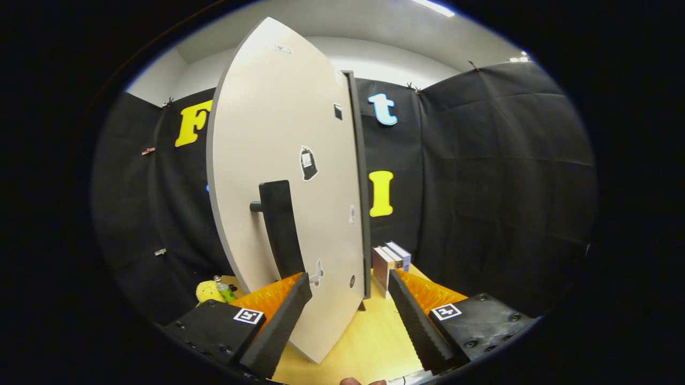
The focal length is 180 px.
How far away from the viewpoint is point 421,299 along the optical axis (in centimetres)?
8.3

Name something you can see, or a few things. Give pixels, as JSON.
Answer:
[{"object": "yellow tabletop", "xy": [369, 337]}, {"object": "shoe cabinet door", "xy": [283, 176]}, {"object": "yellow toy", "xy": [208, 292]}]
